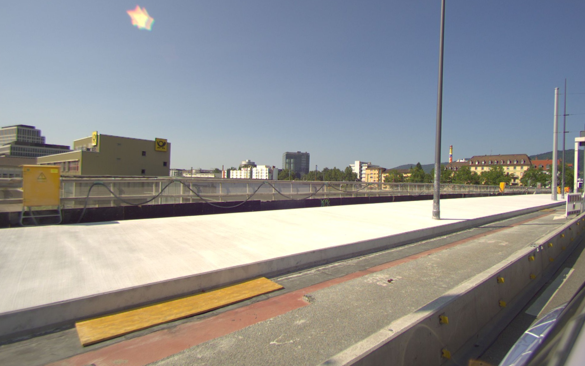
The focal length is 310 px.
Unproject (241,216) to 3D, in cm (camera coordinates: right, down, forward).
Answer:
(-161, 101, 977)

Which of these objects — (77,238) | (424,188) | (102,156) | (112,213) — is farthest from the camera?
(102,156)

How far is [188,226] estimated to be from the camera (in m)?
7.78

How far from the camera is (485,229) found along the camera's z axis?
10.5m

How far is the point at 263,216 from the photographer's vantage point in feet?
32.7

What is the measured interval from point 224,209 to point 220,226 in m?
3.28

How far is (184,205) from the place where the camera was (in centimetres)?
1028

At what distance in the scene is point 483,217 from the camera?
12.1 metres

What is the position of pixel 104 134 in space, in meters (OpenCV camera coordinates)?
(-48.43, -12.05, 78.77)

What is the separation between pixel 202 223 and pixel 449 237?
22.8 ft

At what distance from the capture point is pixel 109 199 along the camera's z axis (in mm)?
8829

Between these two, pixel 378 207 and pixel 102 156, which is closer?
pixel 378 207

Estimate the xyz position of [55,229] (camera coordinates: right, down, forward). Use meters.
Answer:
(-5.30, 1.00, 6.84)

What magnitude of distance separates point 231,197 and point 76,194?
15.8 ft

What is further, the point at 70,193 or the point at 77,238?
the point at 70,193

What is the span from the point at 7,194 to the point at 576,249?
13192 mm

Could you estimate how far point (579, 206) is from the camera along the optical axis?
14391mm

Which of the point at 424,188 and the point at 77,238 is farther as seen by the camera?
the point at 424,188

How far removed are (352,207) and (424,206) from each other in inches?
158

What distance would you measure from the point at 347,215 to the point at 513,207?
36.4 ft

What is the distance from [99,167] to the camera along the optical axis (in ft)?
256

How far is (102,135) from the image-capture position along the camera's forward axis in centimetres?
7835

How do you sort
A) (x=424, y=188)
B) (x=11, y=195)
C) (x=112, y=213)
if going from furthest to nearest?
(x=424, y=188) > (x=112, y=213) > (x=11, y=195)
